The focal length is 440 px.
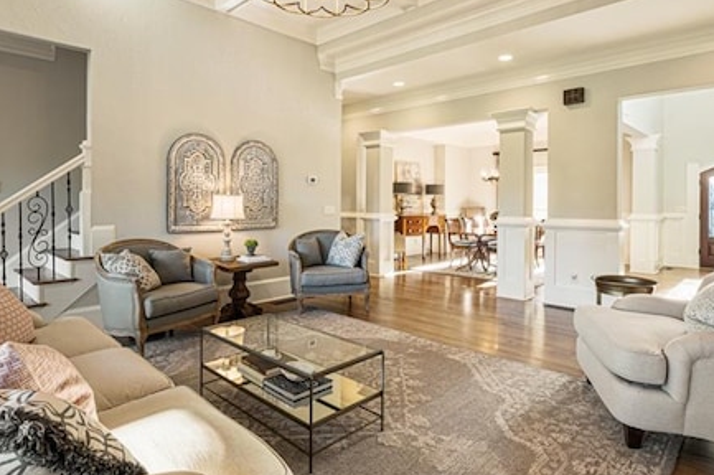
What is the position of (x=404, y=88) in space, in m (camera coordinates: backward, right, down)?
(-6.47, 0.73, -2.27)

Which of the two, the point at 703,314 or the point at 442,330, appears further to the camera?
the point at 442,330

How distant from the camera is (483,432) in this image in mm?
2449

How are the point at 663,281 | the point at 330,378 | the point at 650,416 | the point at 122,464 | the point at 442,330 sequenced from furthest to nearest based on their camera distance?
the point at 663,281, the point at 442,330, the point at 330,378, the point at 650,416, the point at 122,464

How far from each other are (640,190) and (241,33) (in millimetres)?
7408

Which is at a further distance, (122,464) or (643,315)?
(643,315)

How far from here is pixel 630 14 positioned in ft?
12.2

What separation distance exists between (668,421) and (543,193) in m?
8.88

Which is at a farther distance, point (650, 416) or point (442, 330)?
point (442, 330)

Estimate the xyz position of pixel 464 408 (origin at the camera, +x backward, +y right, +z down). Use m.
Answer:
(-2.72, 0.65, 1.01)

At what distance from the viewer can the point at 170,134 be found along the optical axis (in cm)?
451

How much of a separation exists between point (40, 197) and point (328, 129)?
3473 millimetres

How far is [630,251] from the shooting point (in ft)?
26.1

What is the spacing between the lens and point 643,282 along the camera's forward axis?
359 cm

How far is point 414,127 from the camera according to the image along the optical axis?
6.74 metres

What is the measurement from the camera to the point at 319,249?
5346mm

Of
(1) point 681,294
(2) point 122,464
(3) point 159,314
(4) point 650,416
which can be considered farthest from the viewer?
(1) point 681,294

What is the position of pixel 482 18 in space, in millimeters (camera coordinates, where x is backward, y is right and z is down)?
(-4211, 1257, -2198)

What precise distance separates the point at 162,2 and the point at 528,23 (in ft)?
11.9

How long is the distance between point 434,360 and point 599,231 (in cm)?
276

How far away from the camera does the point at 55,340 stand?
2405mm

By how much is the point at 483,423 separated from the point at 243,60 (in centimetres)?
441

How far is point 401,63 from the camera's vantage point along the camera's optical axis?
5151mm
